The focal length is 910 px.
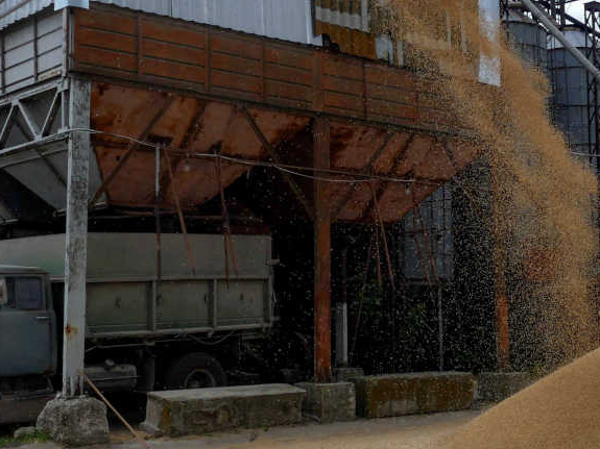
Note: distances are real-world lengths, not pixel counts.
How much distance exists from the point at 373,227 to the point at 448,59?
326cm

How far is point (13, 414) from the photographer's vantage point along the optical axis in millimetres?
11740

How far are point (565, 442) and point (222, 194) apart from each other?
273 inches

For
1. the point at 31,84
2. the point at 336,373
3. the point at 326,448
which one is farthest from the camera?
the point at 336,373

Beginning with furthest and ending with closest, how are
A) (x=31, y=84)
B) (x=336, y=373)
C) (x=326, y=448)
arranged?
(x=336, y=373), (x=31, y=84), (x=326, y=448)

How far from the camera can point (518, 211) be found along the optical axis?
16.8 m

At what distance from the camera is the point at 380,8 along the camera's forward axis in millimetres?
15158

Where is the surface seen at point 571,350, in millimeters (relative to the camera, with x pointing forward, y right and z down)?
(18352, 5633, 2641)

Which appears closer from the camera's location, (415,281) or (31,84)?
(31,84)

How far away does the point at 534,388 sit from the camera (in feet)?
30.8

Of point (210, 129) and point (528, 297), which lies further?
point (528, 297)

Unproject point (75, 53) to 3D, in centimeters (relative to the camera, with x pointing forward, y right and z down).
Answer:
(1197, -280, -218)

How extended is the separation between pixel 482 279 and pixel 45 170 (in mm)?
8903

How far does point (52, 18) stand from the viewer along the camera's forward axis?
12452 millimetres

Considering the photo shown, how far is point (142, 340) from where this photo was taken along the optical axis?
13067 mm

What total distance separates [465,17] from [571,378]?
8716 mm

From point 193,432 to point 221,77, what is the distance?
195 inches

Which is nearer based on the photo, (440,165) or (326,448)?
(326,448)

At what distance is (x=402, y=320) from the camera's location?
17613 mm

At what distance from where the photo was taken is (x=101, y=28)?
1219 centimetres

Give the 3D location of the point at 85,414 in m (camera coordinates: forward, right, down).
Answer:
(11.30, -2.51, 2.25)

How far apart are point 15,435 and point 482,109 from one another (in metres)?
9.32

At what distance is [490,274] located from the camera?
18051mm
